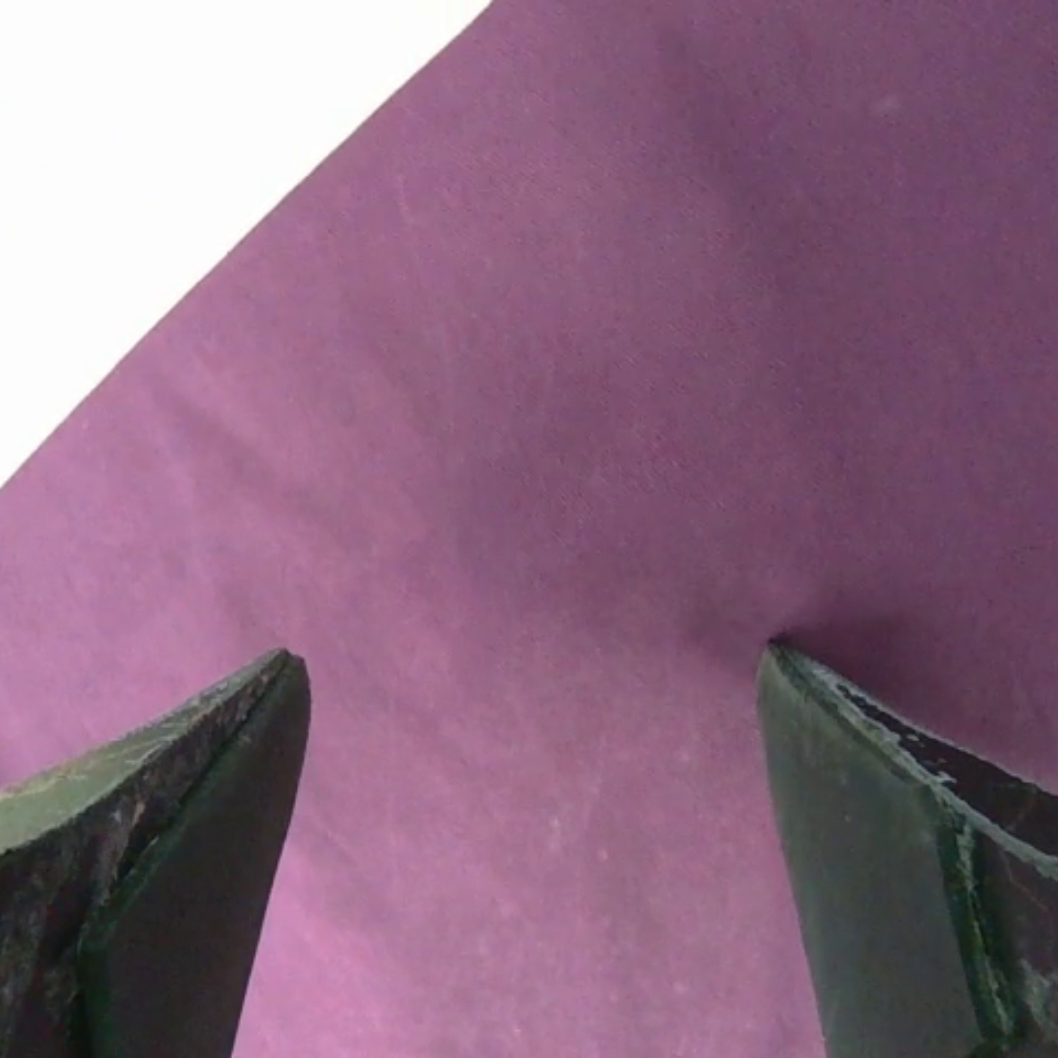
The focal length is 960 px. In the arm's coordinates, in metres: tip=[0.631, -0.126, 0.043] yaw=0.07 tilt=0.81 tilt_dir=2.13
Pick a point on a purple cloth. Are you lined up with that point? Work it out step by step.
Purple cloth: at (911, 331)
Where the gripper would land if lowered vertically: (579, 638)
Error right in the image ≈ 0.051 m
Error up in the image ≈ 0.052 m
Image right, in the arm's axes = (cos(yaw), sin(yaw)) = (cos(0.07), sin(0.07)) = (0.998, 0.070)
Image up, in the arm's axes = (-sin(yaw), cos(yaw)) = (-0.070, 0.998)
Move = error right × image right + error up × image up = 0.051 × (0.998, 0.070) + 0.052 × (-0.070, 0.998) = (0.047, 0.055) m
New position = tip + move = (0.631, -0.126) + (0.047, 0.055) = (0.678, -0.071) m
Distance to move = √(0.047² + 0.055²) = 0.072 m
Lined up (within 0.02 m)? 0.072 ≥ 0.02, so no
